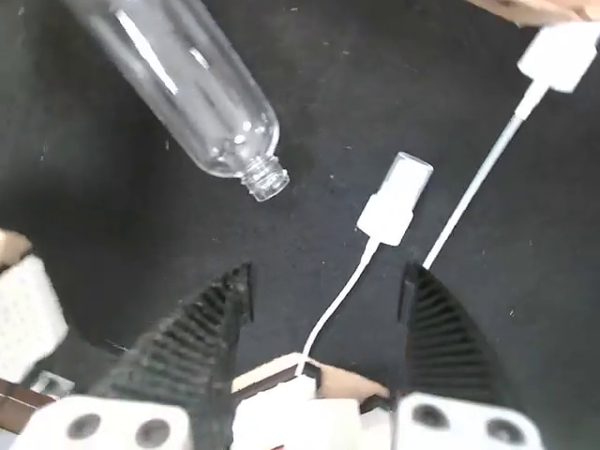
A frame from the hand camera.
Operator: Looking at this photo, is pixel [593, 281] farther from the camera than pixel [249, 380]? Format: JSON
Robot: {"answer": false}
Operator: Pixel [294, 358] or pixel [510, 200]: which one is nearer the camera? Format: JSON
Robot: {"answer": "pixel [510, 200]"}
Operator: I need the actual distance from pixel [318, 426] to pixel [294, 358], not the on-screen one. Answer in millimetres. Format: JSON
Robot: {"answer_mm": 40}
